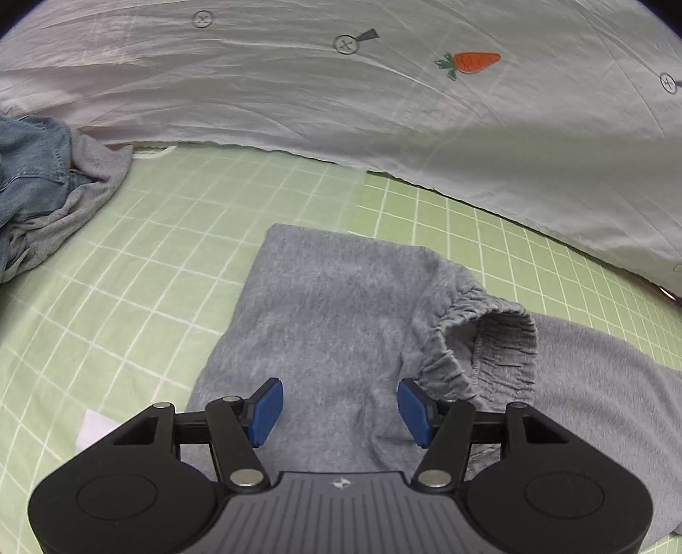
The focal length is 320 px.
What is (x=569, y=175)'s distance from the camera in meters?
0.31

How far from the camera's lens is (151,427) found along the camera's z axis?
0.08 m

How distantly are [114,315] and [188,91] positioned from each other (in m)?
0.32

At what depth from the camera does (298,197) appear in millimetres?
325

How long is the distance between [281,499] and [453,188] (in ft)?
1.32

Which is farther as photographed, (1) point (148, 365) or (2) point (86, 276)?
(2) point (86, 276)

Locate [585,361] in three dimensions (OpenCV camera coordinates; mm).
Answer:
(235, 51, 238)

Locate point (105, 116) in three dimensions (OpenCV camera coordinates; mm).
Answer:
(-361, -294, 320)

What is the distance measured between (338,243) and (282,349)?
0.09 m

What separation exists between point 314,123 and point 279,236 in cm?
21.4

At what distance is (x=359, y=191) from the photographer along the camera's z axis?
347mm

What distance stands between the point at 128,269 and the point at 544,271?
44.1 cm

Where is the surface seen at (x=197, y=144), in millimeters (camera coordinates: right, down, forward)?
(-205, -235, 379)

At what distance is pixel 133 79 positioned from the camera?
29.0 cm

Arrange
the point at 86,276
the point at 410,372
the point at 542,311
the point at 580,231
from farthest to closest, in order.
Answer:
the point at 580,231 → the point at 542,311 → the point at 86,276 → the point at 410,372

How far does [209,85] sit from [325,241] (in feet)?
1.01

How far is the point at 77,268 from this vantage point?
233 mm

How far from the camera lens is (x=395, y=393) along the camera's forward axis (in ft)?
0.63

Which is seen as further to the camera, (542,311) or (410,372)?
(542,311)

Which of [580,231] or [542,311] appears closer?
[542,311]

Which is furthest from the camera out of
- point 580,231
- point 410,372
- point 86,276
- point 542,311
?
point 580,231

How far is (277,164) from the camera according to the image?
0.36 meters

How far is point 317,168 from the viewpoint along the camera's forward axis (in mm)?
366
